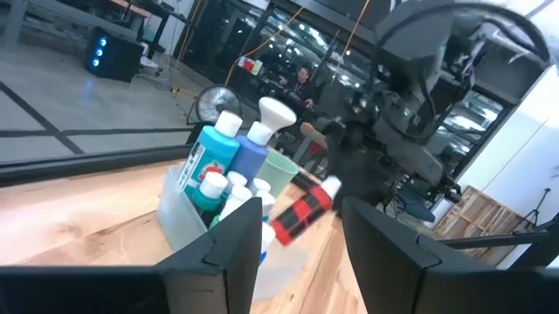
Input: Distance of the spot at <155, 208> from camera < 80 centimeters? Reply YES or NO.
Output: YES
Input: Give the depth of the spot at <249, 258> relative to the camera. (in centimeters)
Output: The spot at <249, 258> sits about 7.7 centimeters away.
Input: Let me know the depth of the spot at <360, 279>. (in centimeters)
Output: 8.8 centimeters.
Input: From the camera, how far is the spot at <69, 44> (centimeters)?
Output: It's roughly 338.0 centimeters from the lens.
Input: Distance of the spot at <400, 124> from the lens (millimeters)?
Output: About 312 millimeters.
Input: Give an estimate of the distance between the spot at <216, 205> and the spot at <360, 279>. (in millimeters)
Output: The distance is about 260 millimeters.
